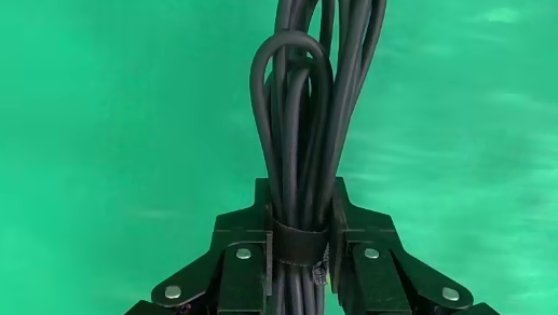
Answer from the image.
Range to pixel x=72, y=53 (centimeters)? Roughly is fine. 20
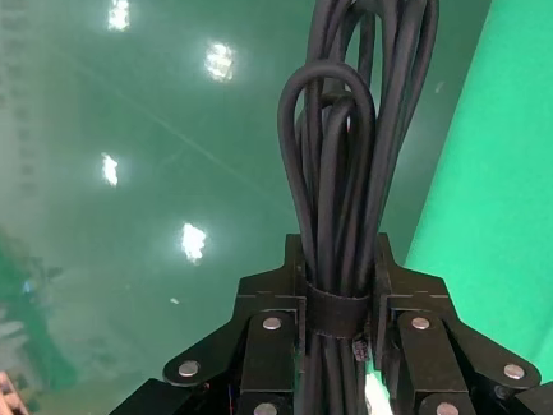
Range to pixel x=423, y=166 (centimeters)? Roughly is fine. 40
